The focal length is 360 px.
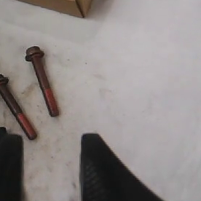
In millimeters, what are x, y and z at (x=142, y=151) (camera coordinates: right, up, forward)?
(36, -44, 331)

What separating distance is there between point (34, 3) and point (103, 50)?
0.096m

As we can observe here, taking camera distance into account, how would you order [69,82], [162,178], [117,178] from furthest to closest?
[69,82], [162,178], [117,178]

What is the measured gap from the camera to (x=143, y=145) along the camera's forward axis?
0.333 metres

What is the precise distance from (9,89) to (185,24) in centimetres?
18.8

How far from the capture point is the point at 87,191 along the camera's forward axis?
10.7 centimetres

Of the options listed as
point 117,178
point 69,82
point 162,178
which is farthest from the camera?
point 69,82

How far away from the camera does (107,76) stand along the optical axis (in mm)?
354

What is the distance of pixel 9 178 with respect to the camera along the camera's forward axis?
8.8 centimetres

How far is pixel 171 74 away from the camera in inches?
13.64

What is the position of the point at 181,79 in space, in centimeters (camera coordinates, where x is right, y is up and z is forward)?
(7.4, 2.0, 34.4)

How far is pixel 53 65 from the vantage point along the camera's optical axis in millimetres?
364

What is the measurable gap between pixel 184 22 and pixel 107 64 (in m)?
0.085

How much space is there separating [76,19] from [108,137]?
0.422 ft

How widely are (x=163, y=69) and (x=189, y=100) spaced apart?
3.6 centimetres

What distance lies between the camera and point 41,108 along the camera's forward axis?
354 mm

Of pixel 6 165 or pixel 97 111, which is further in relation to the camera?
pixel 97 111

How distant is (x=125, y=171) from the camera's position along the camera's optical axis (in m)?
0.096

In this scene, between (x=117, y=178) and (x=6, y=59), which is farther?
(x=6, y=59)

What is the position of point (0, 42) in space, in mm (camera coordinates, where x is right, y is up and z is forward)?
(-110, 63, 380)

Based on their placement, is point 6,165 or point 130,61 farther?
point 130,61

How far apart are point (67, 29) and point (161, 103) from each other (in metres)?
0.123

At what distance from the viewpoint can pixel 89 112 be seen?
0.347m
